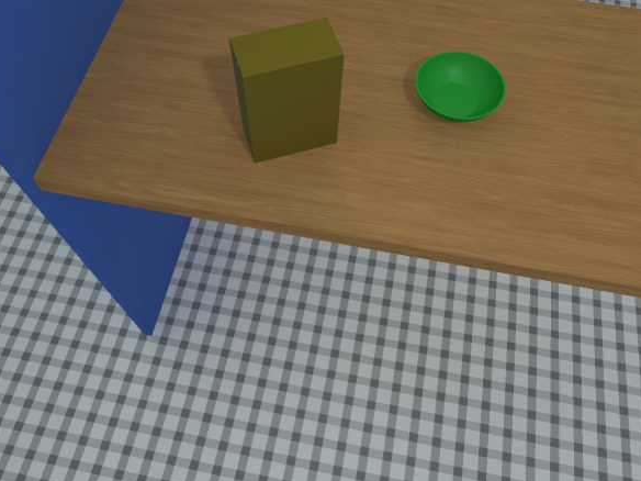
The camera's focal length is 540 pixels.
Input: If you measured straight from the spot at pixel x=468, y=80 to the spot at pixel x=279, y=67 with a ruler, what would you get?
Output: 33.8 centimetres
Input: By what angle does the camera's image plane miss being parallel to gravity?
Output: 62 deg
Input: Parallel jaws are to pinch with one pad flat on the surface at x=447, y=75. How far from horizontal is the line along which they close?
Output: 51 deg
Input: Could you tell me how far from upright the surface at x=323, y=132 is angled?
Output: 0 deg
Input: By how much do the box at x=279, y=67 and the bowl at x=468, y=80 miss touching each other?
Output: 12.6 centimetres
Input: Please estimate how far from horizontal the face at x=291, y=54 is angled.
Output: 0 deg
